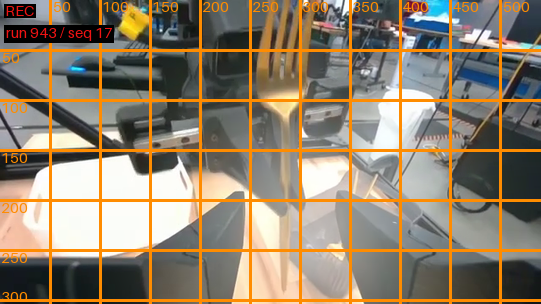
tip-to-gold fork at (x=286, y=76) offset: 0 inches to the left; 2 inches up; 2 inches forward.
